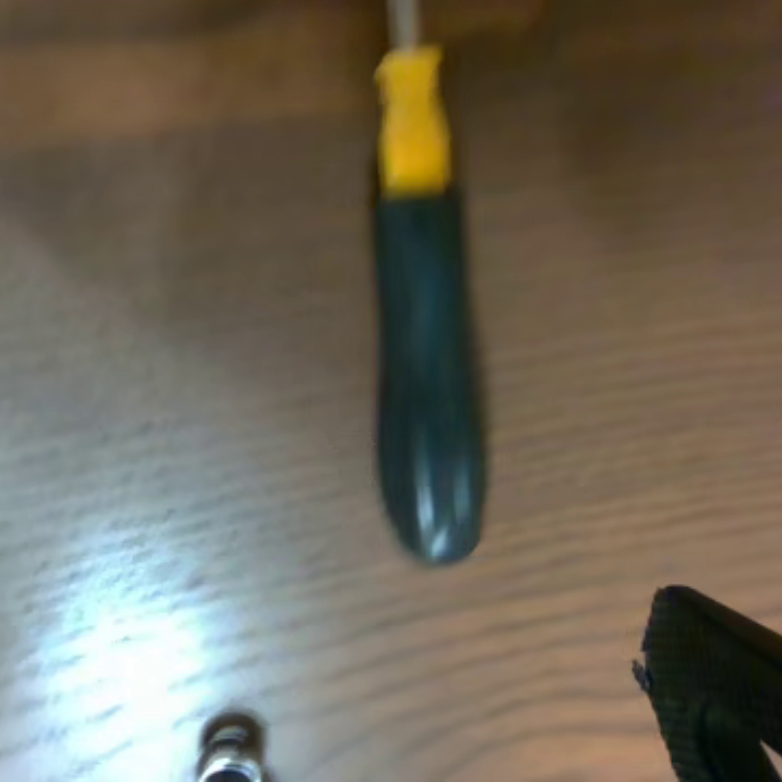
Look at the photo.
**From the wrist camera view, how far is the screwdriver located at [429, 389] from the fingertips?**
About 57 mm.

